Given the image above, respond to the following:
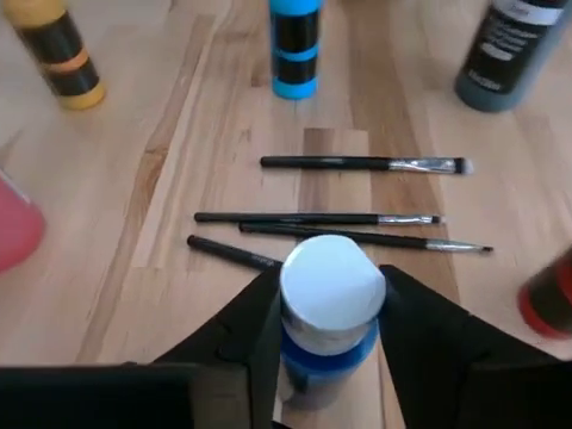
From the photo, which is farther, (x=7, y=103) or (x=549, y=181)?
(x=7, y=103)

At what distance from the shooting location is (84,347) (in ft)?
0.615

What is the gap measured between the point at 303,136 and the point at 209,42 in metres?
0.135

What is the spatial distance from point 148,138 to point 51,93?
81 millimetres

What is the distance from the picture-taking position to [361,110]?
0.916 feet

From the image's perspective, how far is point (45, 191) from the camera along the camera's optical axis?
0.790 feet

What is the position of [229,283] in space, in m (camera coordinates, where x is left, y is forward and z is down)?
(0.030, 0.205, 0.036)

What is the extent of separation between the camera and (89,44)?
1.072ft

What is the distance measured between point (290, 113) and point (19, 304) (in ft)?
0.652

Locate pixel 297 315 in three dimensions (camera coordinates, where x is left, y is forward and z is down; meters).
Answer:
(-0.003, 0.090, 0.024)

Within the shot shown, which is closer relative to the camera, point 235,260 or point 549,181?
point 235,260

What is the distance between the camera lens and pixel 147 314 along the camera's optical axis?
196 mm

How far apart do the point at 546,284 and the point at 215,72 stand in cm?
26.3

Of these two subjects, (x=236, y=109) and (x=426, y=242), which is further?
(x=236, y=109)

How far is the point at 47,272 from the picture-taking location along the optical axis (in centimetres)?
21.0

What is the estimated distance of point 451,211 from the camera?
22.8 cm

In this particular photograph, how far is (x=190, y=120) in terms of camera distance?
274 mm
